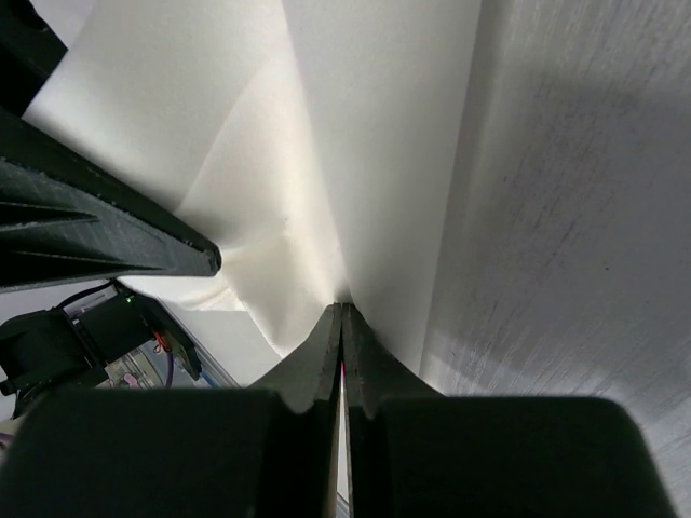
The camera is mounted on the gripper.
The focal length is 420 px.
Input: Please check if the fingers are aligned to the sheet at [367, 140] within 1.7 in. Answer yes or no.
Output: no
